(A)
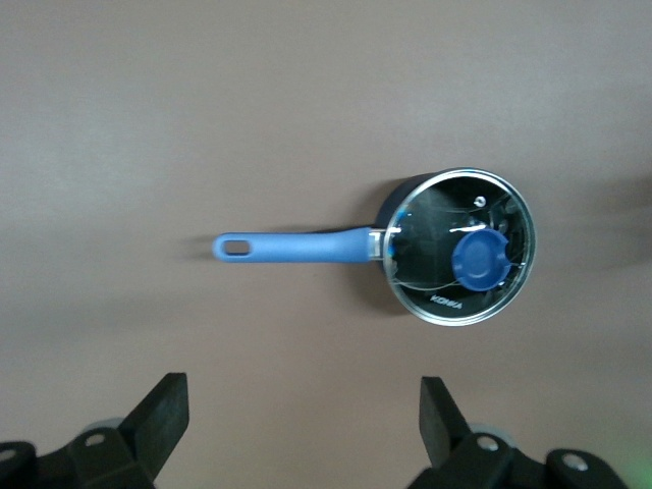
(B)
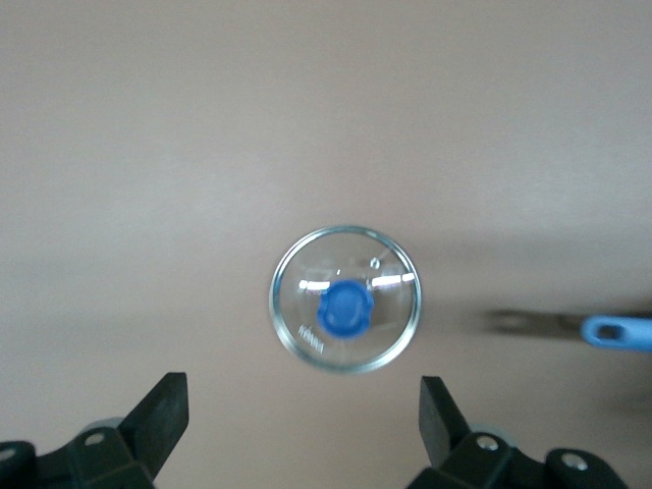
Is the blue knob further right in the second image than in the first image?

no

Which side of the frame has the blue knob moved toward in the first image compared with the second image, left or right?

right

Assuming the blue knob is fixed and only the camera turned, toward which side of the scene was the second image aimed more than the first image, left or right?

right

